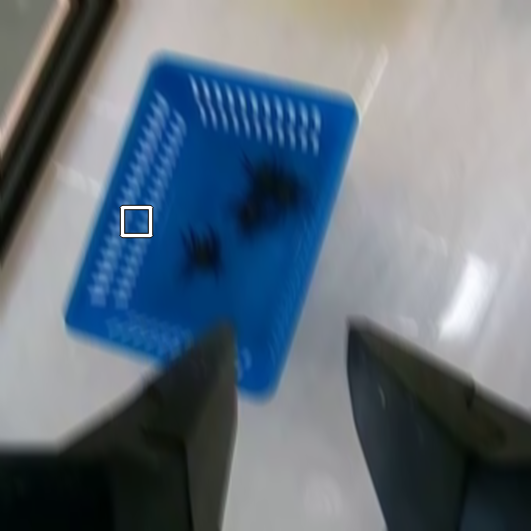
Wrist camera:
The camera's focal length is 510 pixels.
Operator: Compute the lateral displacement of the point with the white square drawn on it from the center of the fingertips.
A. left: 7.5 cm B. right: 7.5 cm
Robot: A. left: 7.5 cm
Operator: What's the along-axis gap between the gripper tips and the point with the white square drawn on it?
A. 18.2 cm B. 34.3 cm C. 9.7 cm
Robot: A. 18.2 cm
